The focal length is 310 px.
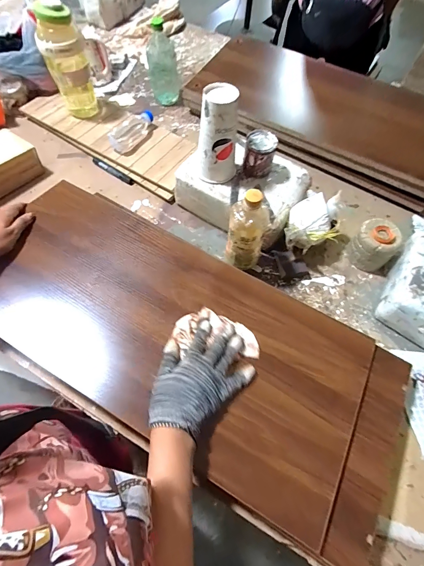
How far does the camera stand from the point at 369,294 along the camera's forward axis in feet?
2.226

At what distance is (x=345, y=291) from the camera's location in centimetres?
68.0

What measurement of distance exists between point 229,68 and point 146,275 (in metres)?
0.799

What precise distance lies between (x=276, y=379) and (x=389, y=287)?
1.107 feet

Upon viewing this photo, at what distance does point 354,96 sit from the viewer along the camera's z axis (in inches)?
33.28

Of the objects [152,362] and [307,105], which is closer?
[152,362]

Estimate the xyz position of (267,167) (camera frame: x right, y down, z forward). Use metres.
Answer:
(0.121, -0.250, 0.664)

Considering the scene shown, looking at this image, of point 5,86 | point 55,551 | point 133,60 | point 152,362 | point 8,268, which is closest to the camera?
point 55,551

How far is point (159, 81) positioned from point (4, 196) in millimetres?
546

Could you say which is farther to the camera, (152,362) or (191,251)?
(191,251)

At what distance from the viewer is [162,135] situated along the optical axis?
85.3 cm

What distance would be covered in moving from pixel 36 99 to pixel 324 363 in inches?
41.93

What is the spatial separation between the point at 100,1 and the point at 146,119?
61.4cm

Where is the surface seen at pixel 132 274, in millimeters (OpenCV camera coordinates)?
(-145, -15, 563)

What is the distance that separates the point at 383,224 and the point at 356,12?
106.7cm

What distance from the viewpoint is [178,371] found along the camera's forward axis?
0.431m

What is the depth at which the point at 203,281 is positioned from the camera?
56.9 centimetres

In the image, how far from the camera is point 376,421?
47.4 centimetres

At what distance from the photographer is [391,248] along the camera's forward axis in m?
0.636

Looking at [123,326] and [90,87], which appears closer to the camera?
[123,326]

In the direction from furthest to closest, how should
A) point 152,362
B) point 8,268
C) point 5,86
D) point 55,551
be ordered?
point 5,86
point 8,268
point 152,362
point 55,551

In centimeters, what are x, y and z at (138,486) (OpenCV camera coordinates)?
(-6.5, 18.0, 27.3)

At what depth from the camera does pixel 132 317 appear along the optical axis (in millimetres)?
514
